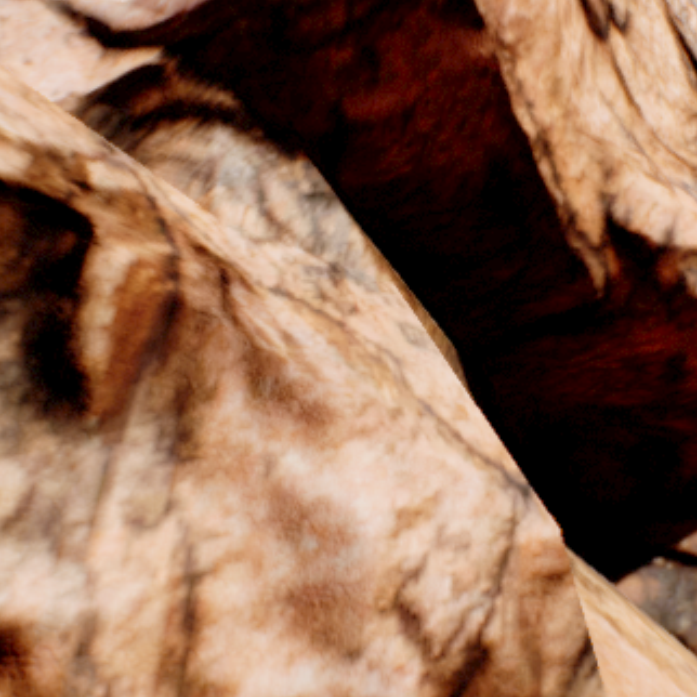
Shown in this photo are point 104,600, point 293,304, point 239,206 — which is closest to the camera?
point 104,600

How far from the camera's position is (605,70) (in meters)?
7.61

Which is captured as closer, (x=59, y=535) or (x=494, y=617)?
(x=59, y=535)

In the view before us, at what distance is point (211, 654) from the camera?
4.23m

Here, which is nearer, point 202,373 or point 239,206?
point 202,373

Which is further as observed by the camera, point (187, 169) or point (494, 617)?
point (187, 169)

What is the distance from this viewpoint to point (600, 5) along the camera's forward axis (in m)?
7.55

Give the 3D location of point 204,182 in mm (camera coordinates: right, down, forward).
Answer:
(-1219, -1446, 6012)

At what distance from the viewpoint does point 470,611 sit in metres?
4.83

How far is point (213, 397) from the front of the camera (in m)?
4.58

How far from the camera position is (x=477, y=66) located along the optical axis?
6.00 meters

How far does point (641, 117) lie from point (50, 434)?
24.4 ft

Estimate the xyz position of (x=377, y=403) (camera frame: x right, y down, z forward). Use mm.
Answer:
(232, 386, 5081)

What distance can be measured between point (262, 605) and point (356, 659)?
692 millimetres

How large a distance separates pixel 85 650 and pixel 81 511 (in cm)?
73

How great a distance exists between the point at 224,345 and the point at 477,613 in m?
2.51

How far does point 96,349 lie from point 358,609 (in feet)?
7.53

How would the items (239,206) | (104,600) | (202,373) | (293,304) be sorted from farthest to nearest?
1. (239,206)
2. (293,304)
3. (202,373)
4. (104,600)

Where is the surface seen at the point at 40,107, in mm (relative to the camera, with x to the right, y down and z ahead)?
(-2176, -1737, 5028)

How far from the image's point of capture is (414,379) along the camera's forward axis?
5.51m

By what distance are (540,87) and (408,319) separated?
2.69m

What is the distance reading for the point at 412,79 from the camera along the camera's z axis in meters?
6.16

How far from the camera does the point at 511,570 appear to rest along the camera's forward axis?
5019 millimetres
